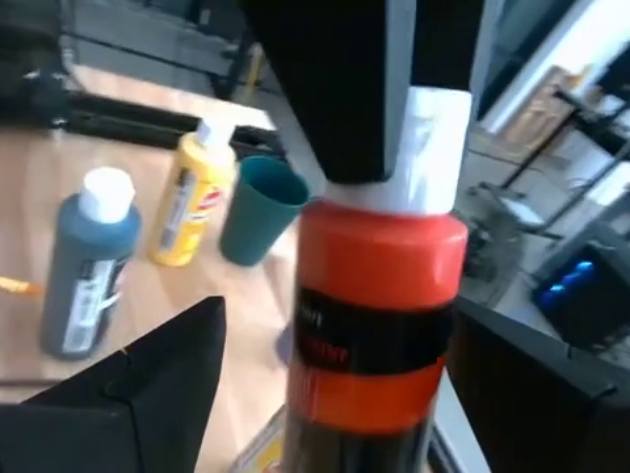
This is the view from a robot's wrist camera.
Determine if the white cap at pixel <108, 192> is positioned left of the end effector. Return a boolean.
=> True
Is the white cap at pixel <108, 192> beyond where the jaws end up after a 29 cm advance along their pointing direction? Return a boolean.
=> False
